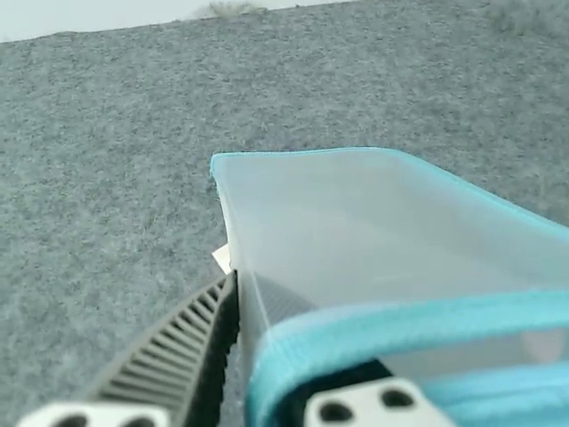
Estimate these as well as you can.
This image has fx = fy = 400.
**Question:** distance camera the point at [2, 386]
Tell me briefly.
**Answer:** About 209 millimeters.

**Question:** Now determine: the point at [348, 165] or the point at [512, 262], which is farther from the camera? Tell me briefly.
**Answer:** the point at [348, 165]

**Question:** I'd like to know the distance between the point at [512, 262] and the point at [100, 210]. Tell me briefly.
**Answer:** Roughly 255 millimeters in a straight line.

